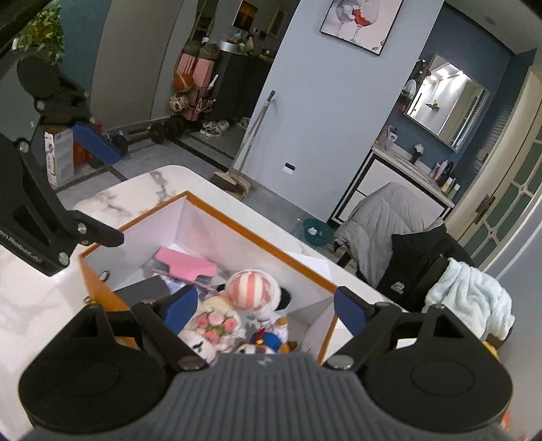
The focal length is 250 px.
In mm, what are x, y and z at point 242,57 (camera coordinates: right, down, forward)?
(-289, -2011, 2501)

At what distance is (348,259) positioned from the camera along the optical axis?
3.436 ft

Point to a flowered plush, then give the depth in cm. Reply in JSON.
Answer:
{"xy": [213, 322], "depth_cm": 28.9}

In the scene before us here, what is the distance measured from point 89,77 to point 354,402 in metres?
2.327

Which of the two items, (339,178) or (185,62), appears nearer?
(339,178)

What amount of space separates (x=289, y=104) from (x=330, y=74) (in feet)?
1.241

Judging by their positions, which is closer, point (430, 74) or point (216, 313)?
point (216, 313)

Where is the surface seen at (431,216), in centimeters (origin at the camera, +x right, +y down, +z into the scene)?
(58.2, -4.5, 76.7)

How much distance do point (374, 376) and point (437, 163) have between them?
2409 millimetres

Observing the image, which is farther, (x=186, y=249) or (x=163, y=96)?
(x=163, y=96)

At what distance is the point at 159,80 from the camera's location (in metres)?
2.098

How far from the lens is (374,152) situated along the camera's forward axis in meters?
1.654

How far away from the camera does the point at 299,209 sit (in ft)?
6.841

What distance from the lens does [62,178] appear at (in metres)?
1.353

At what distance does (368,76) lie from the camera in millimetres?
1368

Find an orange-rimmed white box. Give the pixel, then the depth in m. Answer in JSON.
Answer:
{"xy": [226, 237], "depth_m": 0.401}

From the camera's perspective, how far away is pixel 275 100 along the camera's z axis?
170.7cm

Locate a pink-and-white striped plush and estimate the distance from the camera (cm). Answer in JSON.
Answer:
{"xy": [252, 288], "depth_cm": 31.3}

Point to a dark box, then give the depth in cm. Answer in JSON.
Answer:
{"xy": [142, 292], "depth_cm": 27.7}

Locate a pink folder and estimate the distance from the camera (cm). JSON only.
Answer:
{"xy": [185, 265], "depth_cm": 38.1}

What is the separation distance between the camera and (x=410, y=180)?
162.0 centimetres

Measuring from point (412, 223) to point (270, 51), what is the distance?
3.323 metres
